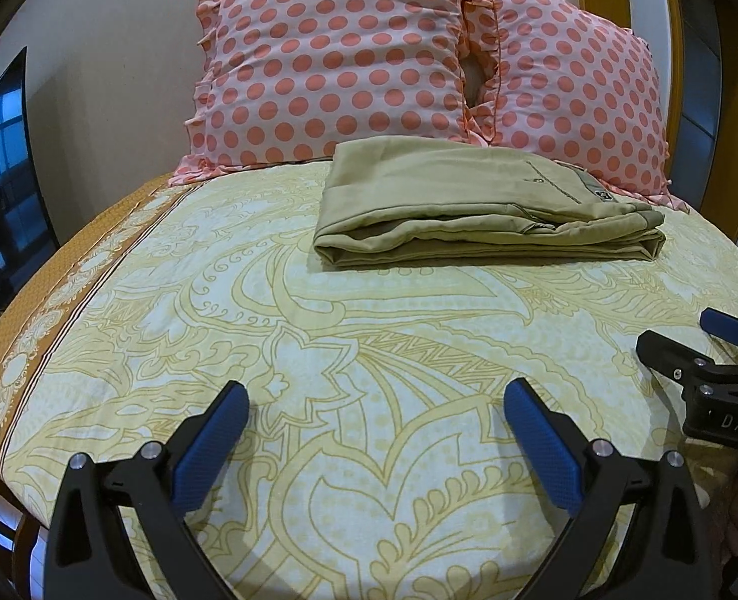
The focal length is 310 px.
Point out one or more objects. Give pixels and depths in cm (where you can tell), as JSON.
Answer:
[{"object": "yellow patterned sheet", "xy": [329, 349], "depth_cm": 13.9}, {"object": "dark TV screen", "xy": [3, 173]}]

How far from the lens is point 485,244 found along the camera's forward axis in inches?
7.48

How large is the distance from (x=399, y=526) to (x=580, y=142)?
1.741ft

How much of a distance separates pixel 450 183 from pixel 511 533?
0.845 ft

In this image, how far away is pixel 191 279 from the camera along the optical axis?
18.9cm

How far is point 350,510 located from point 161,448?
6.2cm

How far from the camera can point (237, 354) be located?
13.6 centimetres

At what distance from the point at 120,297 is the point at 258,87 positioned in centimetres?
35.8

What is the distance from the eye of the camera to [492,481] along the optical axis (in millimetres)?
88

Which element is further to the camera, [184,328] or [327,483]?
[184,328]

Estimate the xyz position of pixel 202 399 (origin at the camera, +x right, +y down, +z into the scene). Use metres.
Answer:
(-0.073, 0.043, 0.115)

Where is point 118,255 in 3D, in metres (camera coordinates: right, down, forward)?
(-0.257, -0.045, 0.235)

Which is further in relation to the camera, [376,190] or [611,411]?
[376,190]

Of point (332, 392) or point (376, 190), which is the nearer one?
point (332, 392)

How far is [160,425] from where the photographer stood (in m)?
0.102

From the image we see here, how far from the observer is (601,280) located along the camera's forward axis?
17.6 centimetres

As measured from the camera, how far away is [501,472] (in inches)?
3.56

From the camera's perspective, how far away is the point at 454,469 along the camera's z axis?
0.308 ft
